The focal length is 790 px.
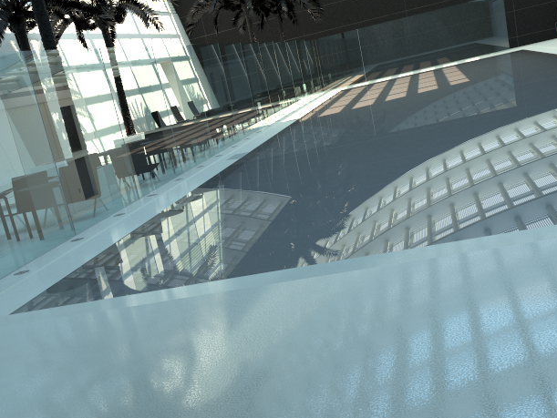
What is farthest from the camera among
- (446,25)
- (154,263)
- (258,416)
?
(446,25)

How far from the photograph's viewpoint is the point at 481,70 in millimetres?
30146

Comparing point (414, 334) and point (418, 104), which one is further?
point (418, 104)

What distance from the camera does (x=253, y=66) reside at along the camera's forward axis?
26.2 metres

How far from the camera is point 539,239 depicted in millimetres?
6202

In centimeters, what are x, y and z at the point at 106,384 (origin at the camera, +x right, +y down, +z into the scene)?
(-109, 110, 488)

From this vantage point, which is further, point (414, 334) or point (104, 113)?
point (104, 113)

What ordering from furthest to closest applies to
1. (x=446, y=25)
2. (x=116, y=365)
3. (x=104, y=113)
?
1. (x=446, y=25)
2. (x=104, y=113)
3. (x=116, y=365)

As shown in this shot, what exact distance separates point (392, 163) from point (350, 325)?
724 centimetres

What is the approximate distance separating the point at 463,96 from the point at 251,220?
41.2 ft

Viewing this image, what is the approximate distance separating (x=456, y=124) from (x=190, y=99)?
6.37m

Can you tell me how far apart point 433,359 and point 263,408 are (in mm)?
952

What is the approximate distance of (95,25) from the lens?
87.7 ft

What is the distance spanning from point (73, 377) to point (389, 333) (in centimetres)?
211

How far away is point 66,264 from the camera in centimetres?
960

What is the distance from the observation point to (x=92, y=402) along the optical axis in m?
4.61

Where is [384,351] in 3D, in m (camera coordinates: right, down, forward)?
(0.60, 0.81, 4.48)

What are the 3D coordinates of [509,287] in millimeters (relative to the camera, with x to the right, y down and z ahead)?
(1470, 506, 5141)

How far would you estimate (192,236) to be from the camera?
969cm

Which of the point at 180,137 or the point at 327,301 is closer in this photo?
the point at 327,301

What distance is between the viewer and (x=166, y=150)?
53.5ft

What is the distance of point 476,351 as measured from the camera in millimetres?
4209

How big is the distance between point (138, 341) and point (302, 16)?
130ft
